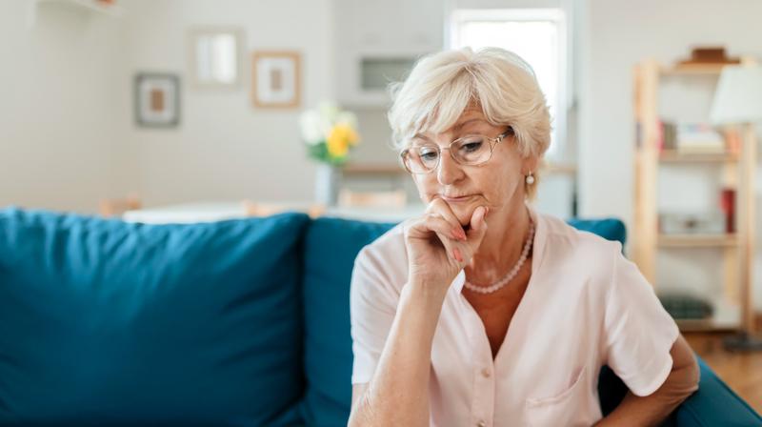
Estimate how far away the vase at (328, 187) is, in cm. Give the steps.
Edge pixels: (327, 164), (325, 206)
Real span ≈ 22.6 cm
Span in pixels = √((327 - 325)² + (206 - 164)²) = 42 px
Focal length ≈ 760 px
Distance from the camera = focal length × real span / span in pixels = 760 × 22.6 / 42 = 409.0 cm
